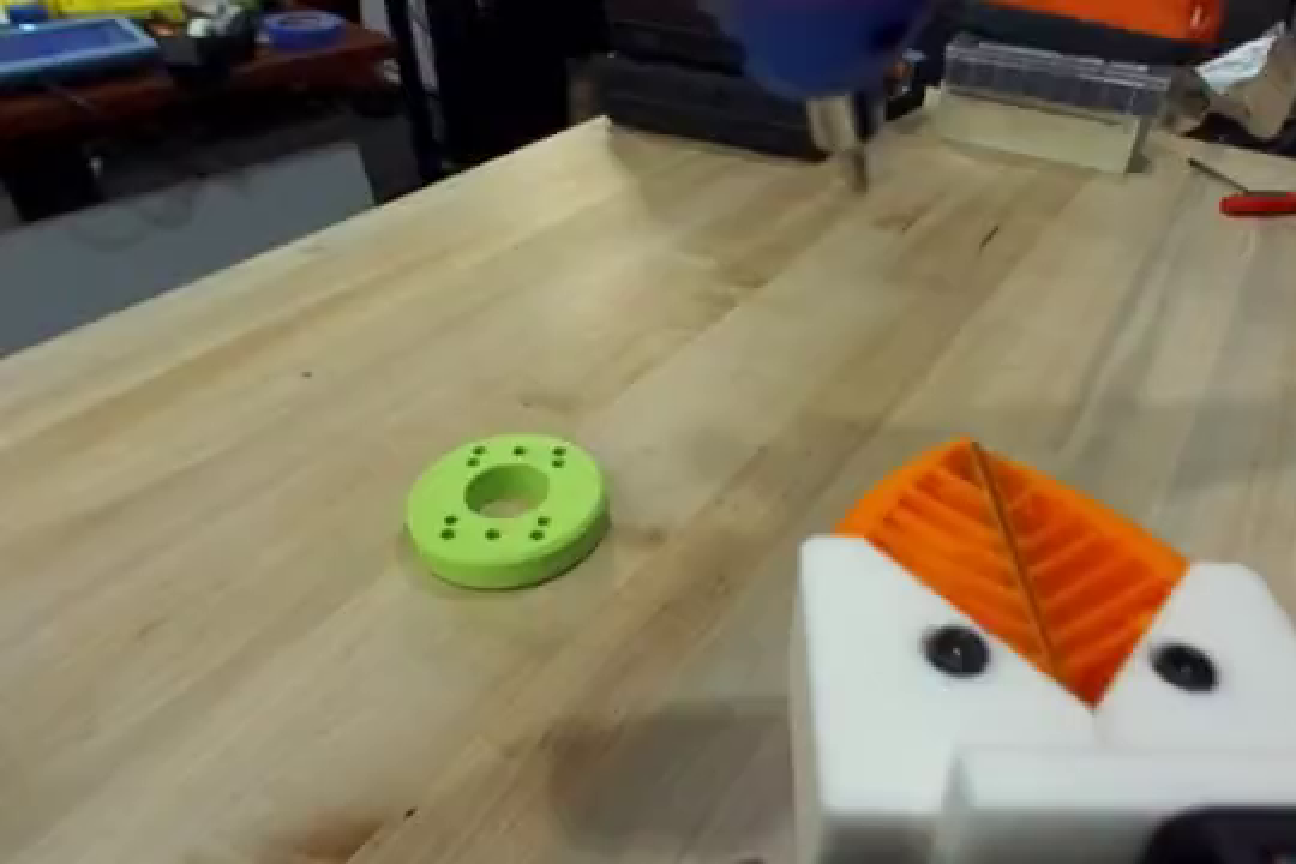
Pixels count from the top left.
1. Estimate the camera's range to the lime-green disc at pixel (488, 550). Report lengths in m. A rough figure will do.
Depth: 0.37 metres.
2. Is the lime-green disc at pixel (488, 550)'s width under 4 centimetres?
no
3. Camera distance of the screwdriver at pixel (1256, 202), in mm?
Depth: 722 millimetres.
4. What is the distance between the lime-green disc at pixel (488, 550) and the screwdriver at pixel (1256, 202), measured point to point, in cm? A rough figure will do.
Estimated: 68 centimetres.
